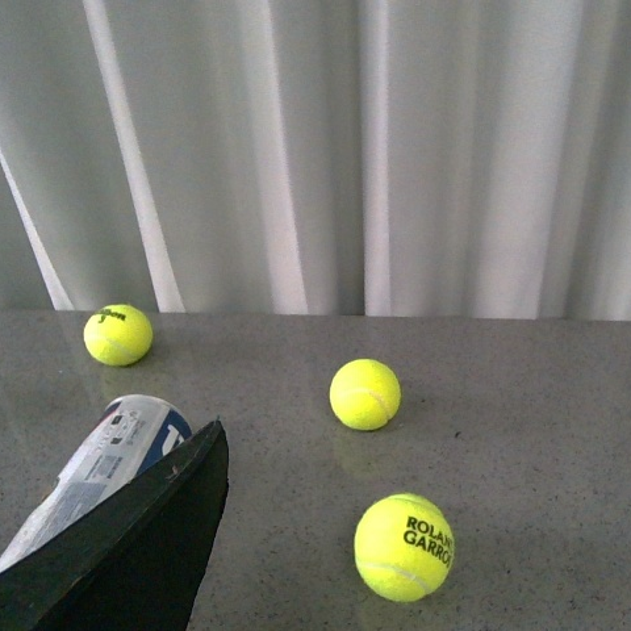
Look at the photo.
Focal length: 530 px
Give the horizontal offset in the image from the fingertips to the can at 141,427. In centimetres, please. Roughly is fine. 21 centimetres left.
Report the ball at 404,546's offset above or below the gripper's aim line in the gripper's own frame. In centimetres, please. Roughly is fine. 22 centimetres down.
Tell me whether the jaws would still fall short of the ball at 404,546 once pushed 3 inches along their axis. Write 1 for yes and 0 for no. 1
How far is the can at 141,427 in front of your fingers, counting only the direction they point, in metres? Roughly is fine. 0.23 metres forward.
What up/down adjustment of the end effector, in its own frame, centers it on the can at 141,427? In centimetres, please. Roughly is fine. 21 centimetres down.
